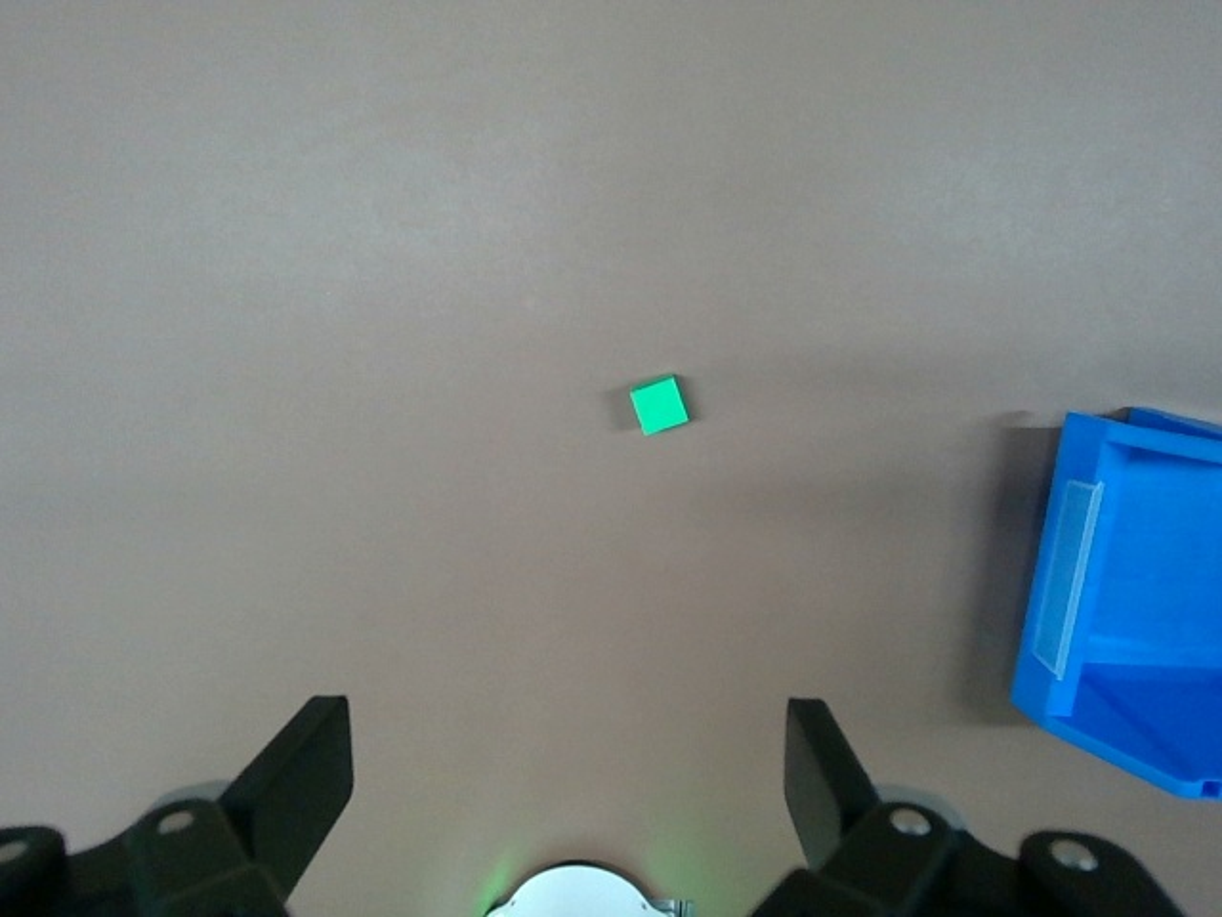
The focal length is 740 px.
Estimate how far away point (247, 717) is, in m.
0.68
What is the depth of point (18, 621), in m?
0.67
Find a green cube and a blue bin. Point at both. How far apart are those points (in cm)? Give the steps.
Green cube: at (659, 405), depth ≈ 57.5 cm
Blue bin: at (1117, 673), depth ≈ 61.7 cm
Gap in the image plane ≈ 44.7 cm
Depth gap = 61.7 − 57.5 = 4.2 cm
Straight-line distance = √(gap in the image plane² + depth gap²) = √(44.7² + 4.2²) = 44.9 cm
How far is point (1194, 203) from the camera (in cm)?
53.3
